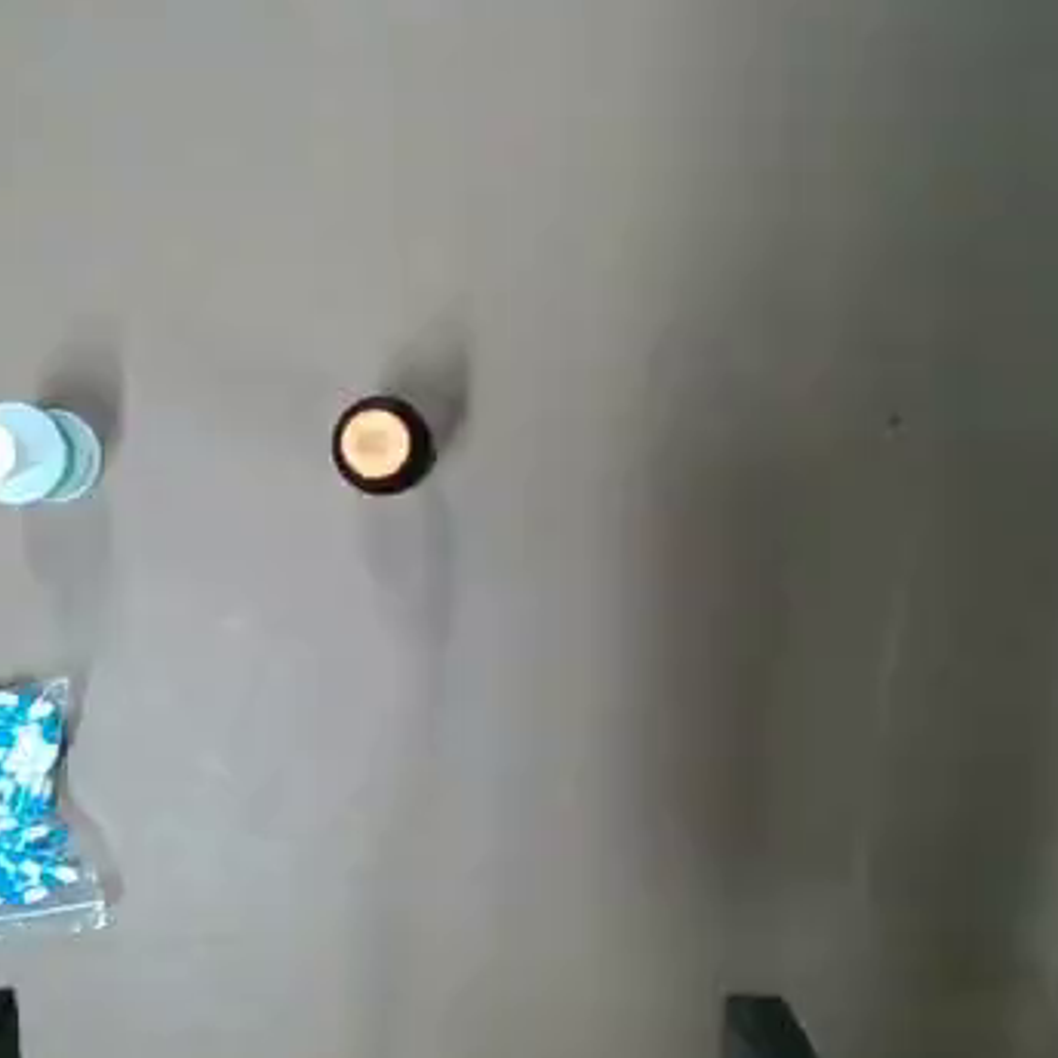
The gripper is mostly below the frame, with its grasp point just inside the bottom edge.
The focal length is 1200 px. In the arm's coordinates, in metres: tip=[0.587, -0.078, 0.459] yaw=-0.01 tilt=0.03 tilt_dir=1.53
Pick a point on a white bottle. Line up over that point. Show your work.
White bottle: pixel (16, 453)
Where the gripper would land: (440, 641)
Offset right in the image ~ -0.182 m
Offset up in the image ~ 0.092 m
Image right, in the arm's axes = (cos(yaw), sin(yaw)) = (cos(-0.01), sin(-0.01)) = (1.000, -0.010)
Image up, in the arm's axes = (-sin(yaw), cos(yaw)) = (0.010, 1.000)
Move = offset right * image right + offset up * image up = -0.182 * (1.000, -0.010) + 0.092 * (0.010, 1.000) = (-0.181, 0.094) m
New position = tip + move = (0.587, -0.078) + (-0.181, 0.094) = (0.406, 0.016) m
Distance to move = sqrt((-0.181)**2 + 0.094**2) = 0.204 m
Lined up already (within 0.02 m)? 0.204 >= 0.02, so no
